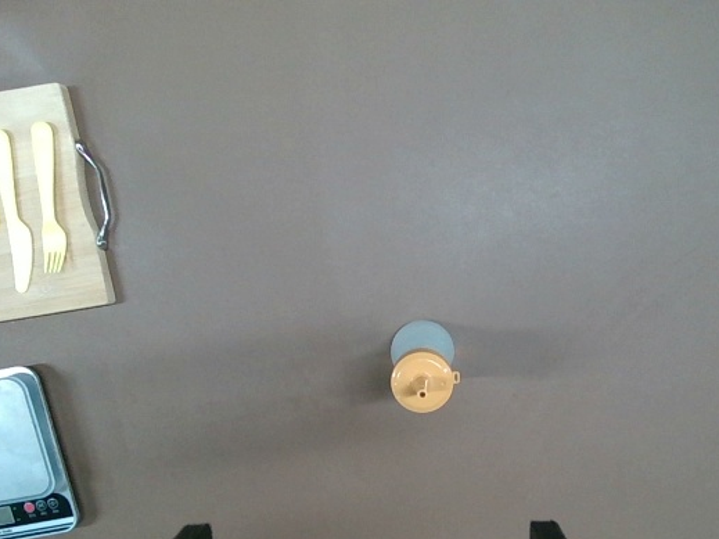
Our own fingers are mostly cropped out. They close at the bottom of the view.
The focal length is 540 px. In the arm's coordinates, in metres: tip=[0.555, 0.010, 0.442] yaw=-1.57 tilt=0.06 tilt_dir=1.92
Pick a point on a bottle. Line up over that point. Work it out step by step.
Bottle: pixel (425, 376)
Spot straight below the gripper: (412, 357)
Gap right in the image ≈ 0.011 m
Gap up in the image ≈ -0.015 m
Image right, in the arm's axes = (cos(yaw), sin(yaw)) = (cos(-1.57), sin(-1.57)) = (0.001, -1.000)
Image up, in the arm's axes = (-sin(yaw), cos(yaw)) = (1.000, 0.001)
Move = gap right · image right + gap up · image up = 0.011 · (0.001, -1.000) + (-0.015) · (1.000, 0.001) = (-0.015, -0.011) m
New position = tip + move = (0.555, 0.010) + (-0.015, -0.011) = (0.540, -0.001) m
Distance to move = √((-0.015)² + (-0.011)²) = 0.019 m
Already lined up (within 0.02 m)? 0.019 < 0.02, so yes
